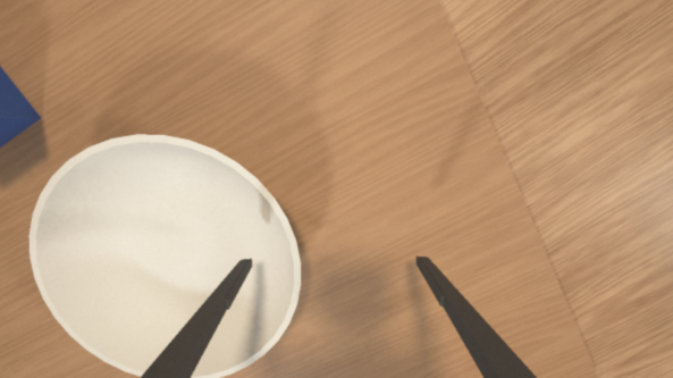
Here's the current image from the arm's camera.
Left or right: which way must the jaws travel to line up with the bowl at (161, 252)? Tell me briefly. Should be left.
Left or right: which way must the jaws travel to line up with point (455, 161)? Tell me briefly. Should be right.
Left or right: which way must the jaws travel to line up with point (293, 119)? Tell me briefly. Should be left.
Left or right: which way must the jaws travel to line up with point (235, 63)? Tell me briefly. Should be left.
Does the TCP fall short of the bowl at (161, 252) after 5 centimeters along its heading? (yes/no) No
